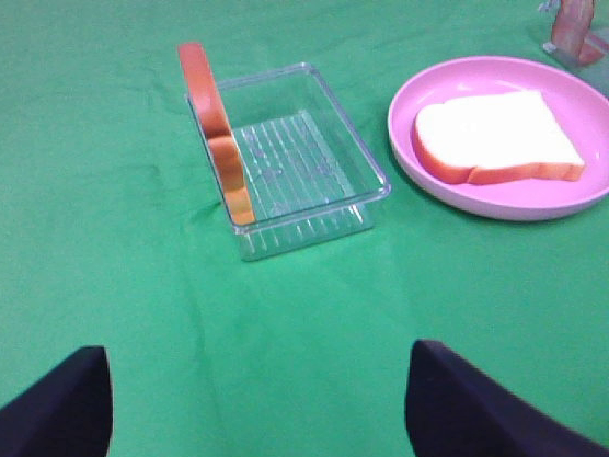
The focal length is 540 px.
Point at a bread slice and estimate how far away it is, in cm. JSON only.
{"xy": [479, 139], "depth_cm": 49.6}
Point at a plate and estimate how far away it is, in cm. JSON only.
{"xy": [578, 106], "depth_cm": 52.5}
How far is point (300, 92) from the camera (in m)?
0.560
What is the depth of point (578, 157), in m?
0.477
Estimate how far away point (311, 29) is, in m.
0.676
